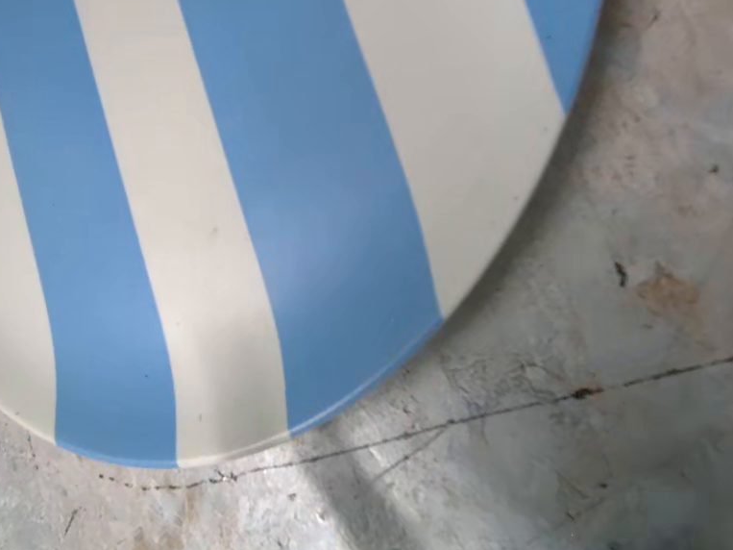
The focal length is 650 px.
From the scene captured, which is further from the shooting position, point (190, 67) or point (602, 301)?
point (190, 67)

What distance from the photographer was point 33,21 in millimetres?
161

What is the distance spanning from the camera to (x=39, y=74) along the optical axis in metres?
0.160

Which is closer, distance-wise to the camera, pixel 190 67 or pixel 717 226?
pixel 717 226

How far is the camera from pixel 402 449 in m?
0.133

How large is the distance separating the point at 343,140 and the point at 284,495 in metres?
0.072

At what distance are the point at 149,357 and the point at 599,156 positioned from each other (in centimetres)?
10.0

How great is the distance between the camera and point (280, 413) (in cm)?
13.1

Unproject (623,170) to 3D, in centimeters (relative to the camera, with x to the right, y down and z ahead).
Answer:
(4.1, -1.7, 12.2)

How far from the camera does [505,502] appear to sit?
12.7 cm

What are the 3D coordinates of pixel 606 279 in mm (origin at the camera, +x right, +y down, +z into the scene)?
(38, 0, 122)

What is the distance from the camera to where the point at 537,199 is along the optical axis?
126mm

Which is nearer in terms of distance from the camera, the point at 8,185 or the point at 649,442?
the point at 649,442

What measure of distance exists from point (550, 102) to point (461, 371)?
1.86 inches

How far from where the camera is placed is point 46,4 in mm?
160

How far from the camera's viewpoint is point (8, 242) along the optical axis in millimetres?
161

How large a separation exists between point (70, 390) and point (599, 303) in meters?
0.116

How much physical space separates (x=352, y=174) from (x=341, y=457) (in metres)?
0.054

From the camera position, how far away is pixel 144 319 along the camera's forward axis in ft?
0.490

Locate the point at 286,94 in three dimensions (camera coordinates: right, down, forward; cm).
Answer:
(-1.8, -3.7, 13.9)

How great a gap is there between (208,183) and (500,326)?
6.8 centimetres
